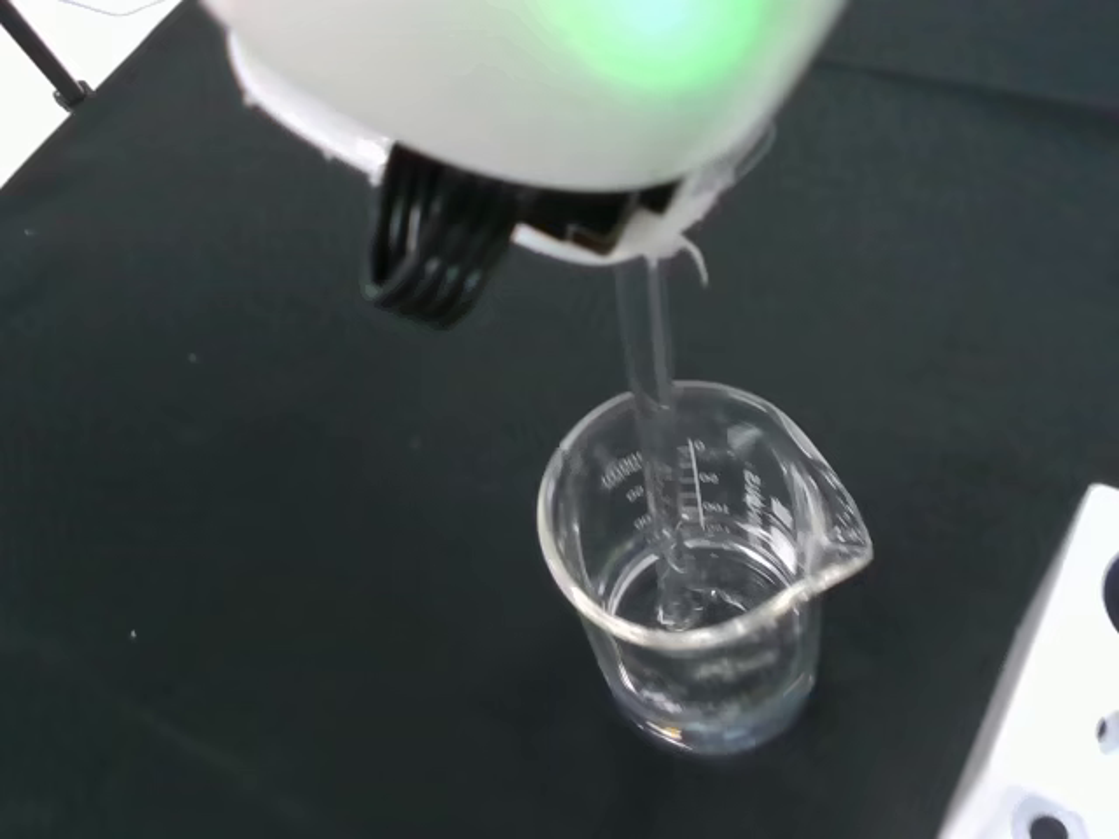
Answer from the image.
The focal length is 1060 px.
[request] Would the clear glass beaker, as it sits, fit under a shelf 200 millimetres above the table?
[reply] Yes.
